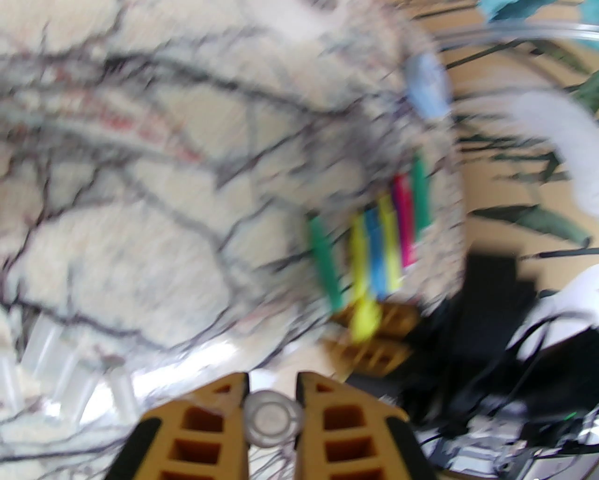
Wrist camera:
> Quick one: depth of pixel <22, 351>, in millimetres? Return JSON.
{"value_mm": 115}
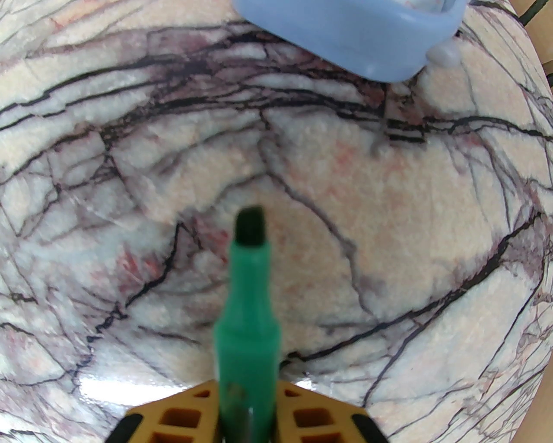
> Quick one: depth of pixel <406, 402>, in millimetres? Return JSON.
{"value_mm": 106}
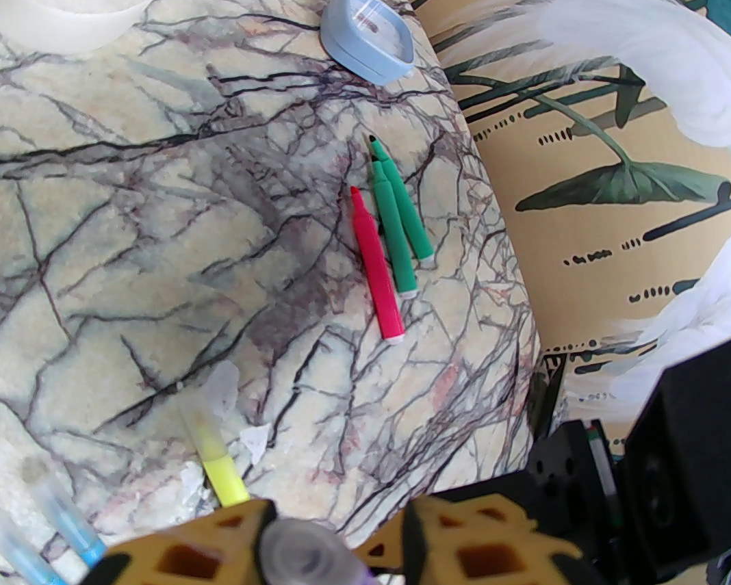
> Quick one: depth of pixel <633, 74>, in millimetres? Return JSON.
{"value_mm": 501}
